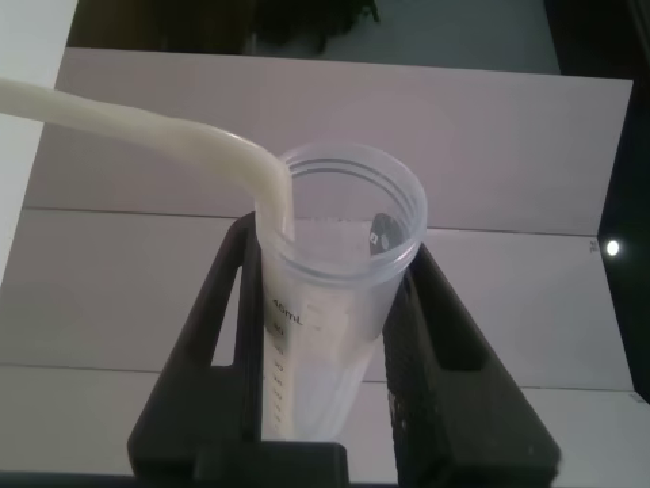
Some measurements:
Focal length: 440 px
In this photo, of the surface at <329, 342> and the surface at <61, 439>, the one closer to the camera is the surface at <329, 342>.
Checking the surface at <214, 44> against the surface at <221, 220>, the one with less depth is the surface at <221, 220>.
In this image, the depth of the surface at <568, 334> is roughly 116 centimeters.
